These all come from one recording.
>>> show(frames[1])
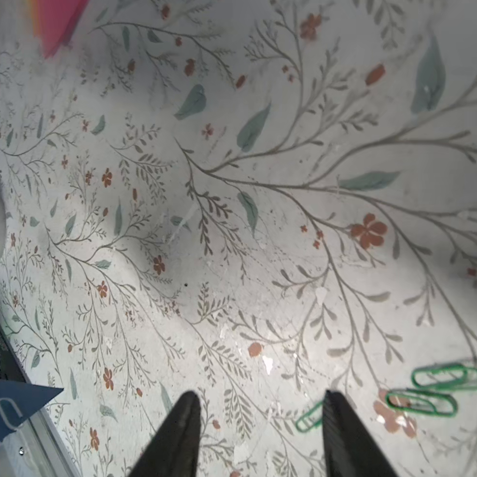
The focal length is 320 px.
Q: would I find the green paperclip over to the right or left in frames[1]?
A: right
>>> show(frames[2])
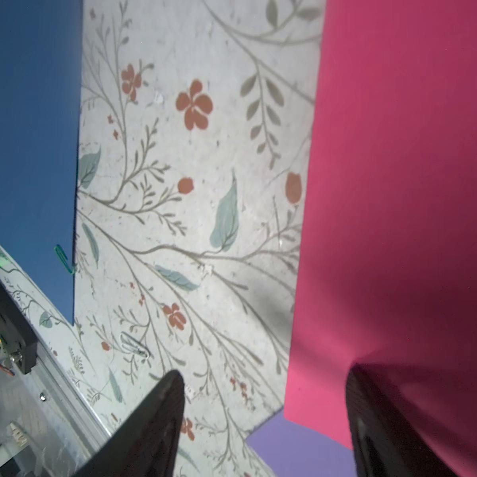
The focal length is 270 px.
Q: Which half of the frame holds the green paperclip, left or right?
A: left
